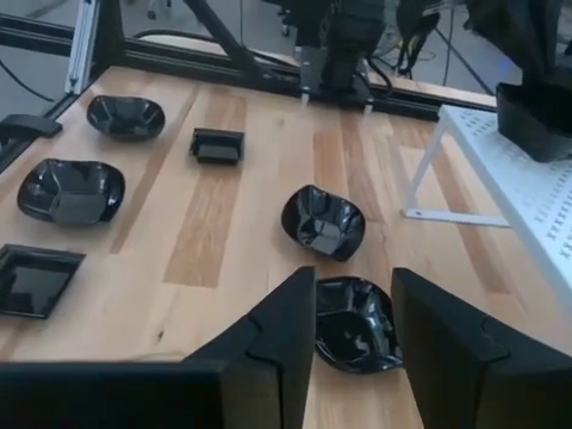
1. If the two vertical halves of the frame changed places, would the square flared plate seen at column 22, row 281 be found to the right of the centre line?
yes
2. To drop the square flared plate seen at column 22, row 281 out of the shot soonest, which way should the camera pan, left or right?
right
